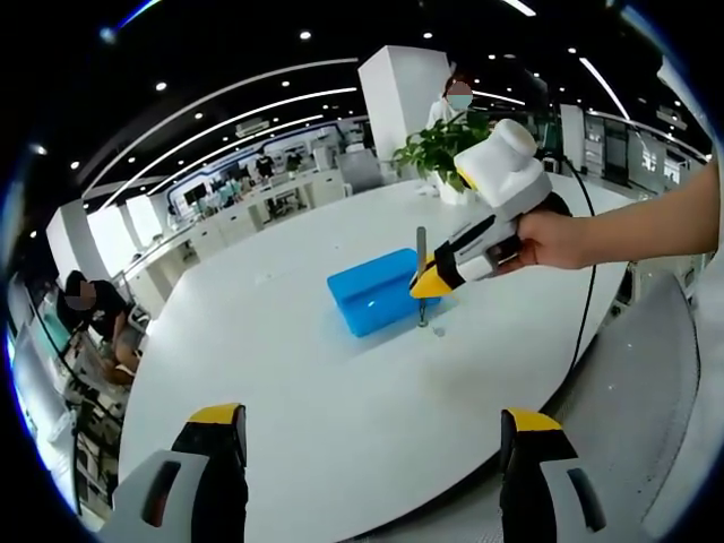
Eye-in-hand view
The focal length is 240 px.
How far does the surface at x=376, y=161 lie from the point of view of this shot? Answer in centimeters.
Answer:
237 cm
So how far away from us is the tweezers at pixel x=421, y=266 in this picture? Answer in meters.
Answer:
0.26 m
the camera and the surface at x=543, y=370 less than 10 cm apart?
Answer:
no
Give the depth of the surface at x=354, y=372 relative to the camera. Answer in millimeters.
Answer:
312 mm
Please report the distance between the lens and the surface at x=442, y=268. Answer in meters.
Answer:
0.23 m
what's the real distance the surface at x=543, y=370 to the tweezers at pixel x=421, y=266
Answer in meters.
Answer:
0.21 m
